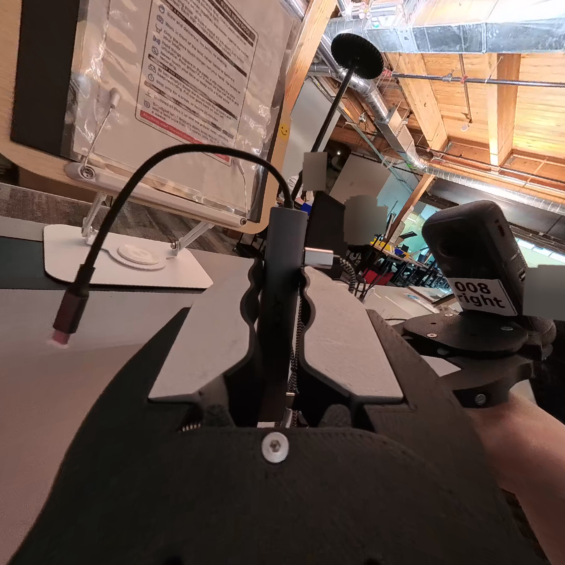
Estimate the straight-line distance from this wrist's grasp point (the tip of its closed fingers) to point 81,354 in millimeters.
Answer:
217

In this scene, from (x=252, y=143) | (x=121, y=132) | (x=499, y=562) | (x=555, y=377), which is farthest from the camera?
(x=555, y=377)

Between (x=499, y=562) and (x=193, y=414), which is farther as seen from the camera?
(x=193, y=414)

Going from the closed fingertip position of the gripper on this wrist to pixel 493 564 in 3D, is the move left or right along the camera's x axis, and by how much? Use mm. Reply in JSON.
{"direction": "right", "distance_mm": 33}

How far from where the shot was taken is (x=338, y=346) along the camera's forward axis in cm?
7.8

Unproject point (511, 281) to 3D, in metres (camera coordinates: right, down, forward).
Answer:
(0.142, -0.001, 0.147)

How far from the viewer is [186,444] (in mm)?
50

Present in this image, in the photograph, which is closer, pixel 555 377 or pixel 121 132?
pixel 121 132

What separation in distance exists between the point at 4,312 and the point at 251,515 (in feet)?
1.026

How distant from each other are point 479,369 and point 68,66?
400 millimetres

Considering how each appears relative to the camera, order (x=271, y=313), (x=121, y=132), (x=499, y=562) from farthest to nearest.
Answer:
1. (x=121, y=132)
2. (x=271, y=313)
3. (x=499, y=562)

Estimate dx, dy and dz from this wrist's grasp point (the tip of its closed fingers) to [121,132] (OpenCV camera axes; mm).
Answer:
(-171, -151, 110)

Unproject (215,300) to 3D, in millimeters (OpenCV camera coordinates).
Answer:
(-28, 8, 98)

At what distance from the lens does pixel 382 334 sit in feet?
0.269

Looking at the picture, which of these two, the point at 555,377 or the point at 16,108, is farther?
the point at 555,377

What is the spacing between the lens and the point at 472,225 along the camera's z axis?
0.472ft

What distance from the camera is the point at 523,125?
3912 mm

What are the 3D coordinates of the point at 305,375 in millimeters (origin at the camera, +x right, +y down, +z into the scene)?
(7, 28, 71)

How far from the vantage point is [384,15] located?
2.195m

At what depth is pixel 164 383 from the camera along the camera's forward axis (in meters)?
0.067

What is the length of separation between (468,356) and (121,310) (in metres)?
0.343

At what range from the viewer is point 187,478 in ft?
0.150

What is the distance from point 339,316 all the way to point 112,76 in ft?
1.083

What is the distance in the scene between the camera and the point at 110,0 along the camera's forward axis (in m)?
0.225

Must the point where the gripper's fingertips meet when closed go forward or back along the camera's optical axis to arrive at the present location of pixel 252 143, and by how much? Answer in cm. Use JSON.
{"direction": "forward", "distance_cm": 22.5}

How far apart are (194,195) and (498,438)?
1.193ft
